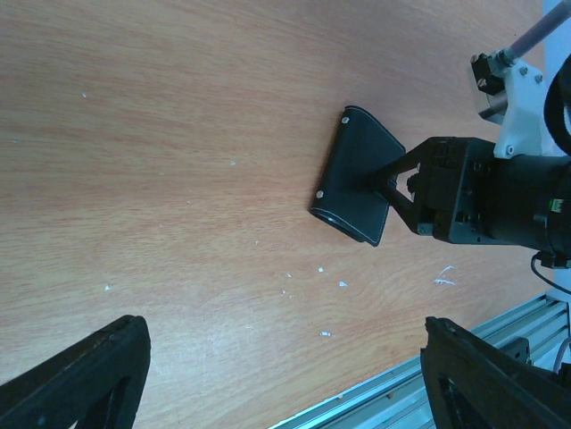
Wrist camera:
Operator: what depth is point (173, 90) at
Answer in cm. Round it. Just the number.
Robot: 23
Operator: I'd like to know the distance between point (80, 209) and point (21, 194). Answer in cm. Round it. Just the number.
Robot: 3
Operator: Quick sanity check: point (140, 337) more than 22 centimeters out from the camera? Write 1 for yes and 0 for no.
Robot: 0
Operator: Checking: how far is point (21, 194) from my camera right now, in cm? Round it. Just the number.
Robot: 18
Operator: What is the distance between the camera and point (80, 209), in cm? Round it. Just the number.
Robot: 19
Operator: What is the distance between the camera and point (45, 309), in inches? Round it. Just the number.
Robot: 7
